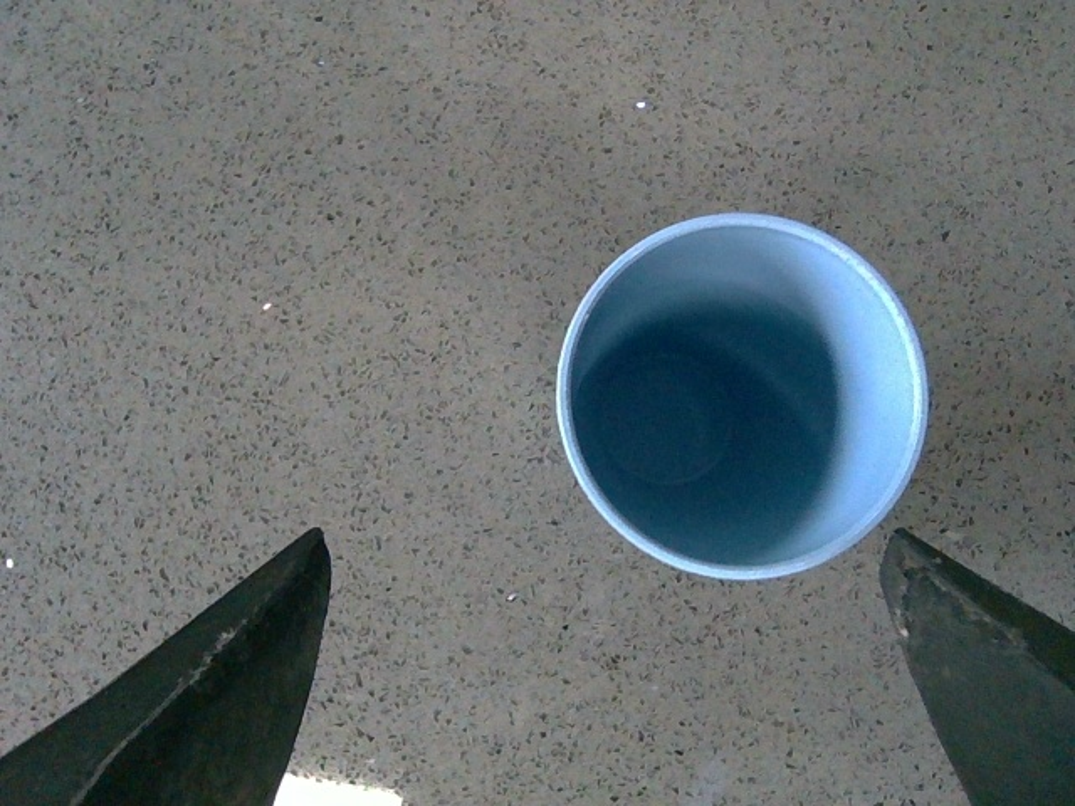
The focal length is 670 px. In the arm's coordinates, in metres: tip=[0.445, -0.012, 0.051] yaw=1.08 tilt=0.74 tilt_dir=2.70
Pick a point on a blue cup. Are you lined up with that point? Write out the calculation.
Blue cup: pixel (741, 449)
Spot straight below the gripper: (572, 557)
Error right in the picture ≈ 0.059 m
Error up in the picture ≈ 0.038 m
Picture right, in the arm's axes = (cos(yaw), sin(yaw)) = (cos(1.08), sin(1.08)) = (0.471, 0.882)
Picture up, in the arm's axes = (-sin(yaw), cos(yaw)) = (-0.882, 0.471)
Move = error right × picture right + error up × picture up = 0.059 × (0.471, 0.882) + 0.038 × (-0.882, 0.471) = (-0.006, 0.070) m
New position = tip + move = (0.445, -0.012) + (-0.006, 0.070) = (0.439, 0.058) m
Length of the move = √((-0.006)² + 0.070²) = 0.070 m
Lined up (within 0.02 m)? 0.070 ≥ 0.02, so no
